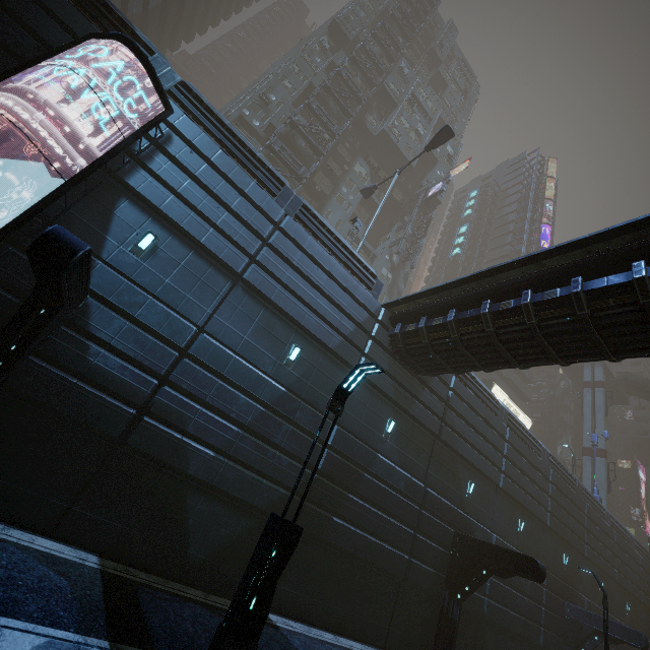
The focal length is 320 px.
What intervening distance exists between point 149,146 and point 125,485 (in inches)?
390

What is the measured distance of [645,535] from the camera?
64.8m

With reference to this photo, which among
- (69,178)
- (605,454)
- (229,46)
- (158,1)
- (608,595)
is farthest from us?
(229,46)

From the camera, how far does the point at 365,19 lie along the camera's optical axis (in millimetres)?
46312

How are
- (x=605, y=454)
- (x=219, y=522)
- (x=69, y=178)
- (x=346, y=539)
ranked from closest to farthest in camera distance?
(x=69, y=178), (x=219, y=522), (x=346, y=539), (x=605, y=454)

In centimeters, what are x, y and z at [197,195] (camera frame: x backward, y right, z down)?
(-1089, -427, -434)

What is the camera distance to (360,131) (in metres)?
39.7

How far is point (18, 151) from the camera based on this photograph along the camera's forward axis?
27.7 ft

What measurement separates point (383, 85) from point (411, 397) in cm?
4139

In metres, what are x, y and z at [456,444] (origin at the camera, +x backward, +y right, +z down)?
(-16.56, 6.70, 6.08)

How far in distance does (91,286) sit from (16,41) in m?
6.91

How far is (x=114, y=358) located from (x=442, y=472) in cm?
1481

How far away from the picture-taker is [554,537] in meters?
21.0

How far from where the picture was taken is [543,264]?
10.5 meters

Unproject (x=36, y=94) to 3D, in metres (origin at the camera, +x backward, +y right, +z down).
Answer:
(-8.73, -7.76, -6.18)

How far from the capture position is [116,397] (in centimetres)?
866

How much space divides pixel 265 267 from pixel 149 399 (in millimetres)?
5743

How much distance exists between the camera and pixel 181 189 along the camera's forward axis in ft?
34.8

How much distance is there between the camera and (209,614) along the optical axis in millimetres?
7629

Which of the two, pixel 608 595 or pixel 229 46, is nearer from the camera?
pixel 608 595

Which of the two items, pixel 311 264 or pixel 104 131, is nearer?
pixel 104 131

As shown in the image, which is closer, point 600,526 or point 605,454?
point 600,526

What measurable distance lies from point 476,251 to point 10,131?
5878 cm
